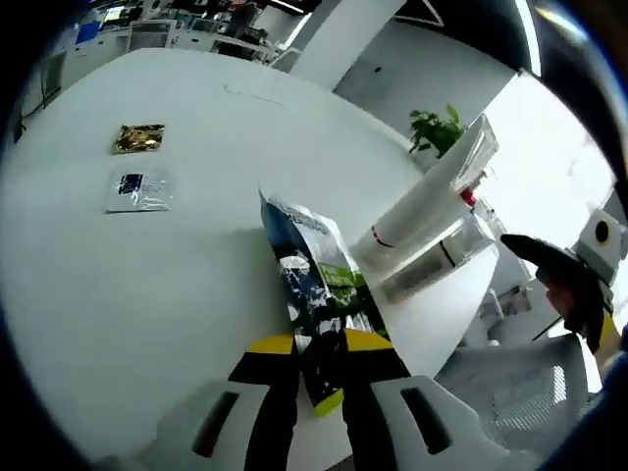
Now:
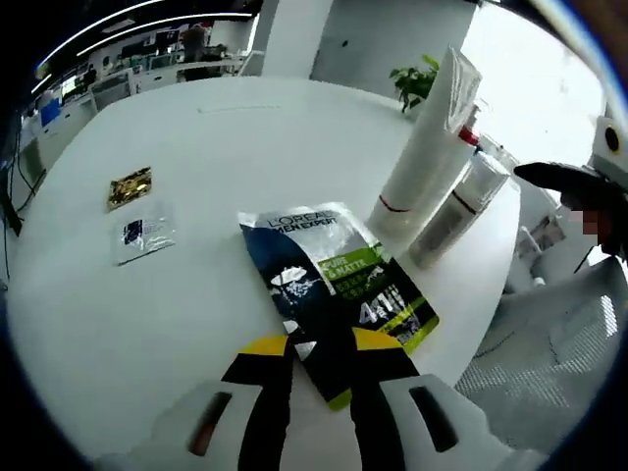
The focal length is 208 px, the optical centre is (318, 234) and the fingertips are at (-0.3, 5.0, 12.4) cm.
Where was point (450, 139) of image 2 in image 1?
[452, 196]
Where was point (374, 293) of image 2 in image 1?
[354, 311]
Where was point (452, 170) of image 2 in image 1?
[444, 222]
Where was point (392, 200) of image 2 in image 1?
[382, 234]
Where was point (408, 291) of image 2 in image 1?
[375, 321]
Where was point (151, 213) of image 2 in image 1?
[153, 172]
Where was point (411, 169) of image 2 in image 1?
[409, 212]
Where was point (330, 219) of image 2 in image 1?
[325, 231]
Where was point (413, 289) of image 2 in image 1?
[379, 320]
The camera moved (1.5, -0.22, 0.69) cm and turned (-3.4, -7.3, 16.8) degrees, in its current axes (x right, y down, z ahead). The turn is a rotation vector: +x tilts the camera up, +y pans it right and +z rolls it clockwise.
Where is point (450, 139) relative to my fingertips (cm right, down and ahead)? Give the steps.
Same point in image 1: (452, 196)
Lens distortion: too large to triangulate
Estimated depth ≈ 13.3 cm
Right of the camera ≈ 11.0 cm
Down from the camera ≈ -7.9 cm
From the fingertips = (right, down, depth) - fingertips = (11.0, -7.9, 13.3) - (-0.3, 5.0, 12.4) = (11.3, -12.9, 0.9) cm
Would the fingertips close on that exact spot? no
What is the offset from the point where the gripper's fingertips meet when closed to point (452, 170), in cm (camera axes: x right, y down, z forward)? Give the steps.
Same point in image 1: (444, 222)
Lens distortion: too large to triangulate
Estimated depth ≈ 16.4 cm
Right of the camera ≈ 13.1 cm
Down from the camera ≈ -6.3 cm
From the fingertips = (right, down, depth) - fingertips = (13.1, -6.3, 16.4) - (-0.3, 5.0, 12.4) = (13.4, -11.3, 4.0) cm
Would the fingertips close on that exact spot? no
